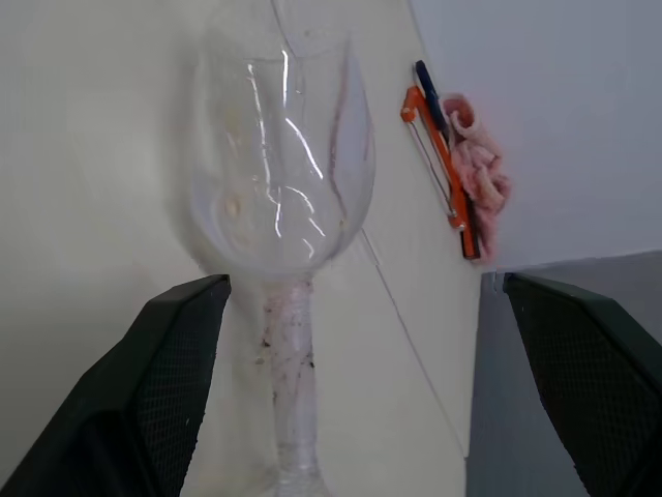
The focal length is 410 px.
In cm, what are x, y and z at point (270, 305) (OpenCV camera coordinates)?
(-1.9, 2.0, 14.3)

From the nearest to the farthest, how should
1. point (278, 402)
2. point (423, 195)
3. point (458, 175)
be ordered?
point (278, 402)
point (423, 195)
point (458, 175)

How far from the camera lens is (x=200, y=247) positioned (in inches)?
6.16

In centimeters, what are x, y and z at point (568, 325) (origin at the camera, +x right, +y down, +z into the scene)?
(4.6, 1.5, 7.7)

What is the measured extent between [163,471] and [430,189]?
46.0 cm

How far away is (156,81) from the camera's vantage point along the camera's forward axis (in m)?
0.154

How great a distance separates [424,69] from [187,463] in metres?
0.521

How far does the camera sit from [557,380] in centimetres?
8.1

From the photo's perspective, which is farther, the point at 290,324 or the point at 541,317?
the point at 290,324

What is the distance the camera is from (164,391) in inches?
2.58

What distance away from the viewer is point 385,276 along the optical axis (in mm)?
324

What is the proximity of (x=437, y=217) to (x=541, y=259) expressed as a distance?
0.336 metres

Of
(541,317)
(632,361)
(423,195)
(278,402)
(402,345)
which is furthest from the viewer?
(423,195)

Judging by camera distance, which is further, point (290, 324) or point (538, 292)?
point (290, 324)

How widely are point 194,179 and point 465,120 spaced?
1.701 feet

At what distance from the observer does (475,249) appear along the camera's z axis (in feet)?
1.904

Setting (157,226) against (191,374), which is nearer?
(191,374)

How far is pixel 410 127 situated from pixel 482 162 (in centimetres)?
19.9

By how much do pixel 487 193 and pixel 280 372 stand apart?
52.0 centimetres

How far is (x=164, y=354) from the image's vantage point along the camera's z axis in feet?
0.217

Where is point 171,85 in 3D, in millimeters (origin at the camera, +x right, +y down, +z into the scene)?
(-61, -64, 159)

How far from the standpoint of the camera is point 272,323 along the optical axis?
14.2cm

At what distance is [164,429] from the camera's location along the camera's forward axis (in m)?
0.065
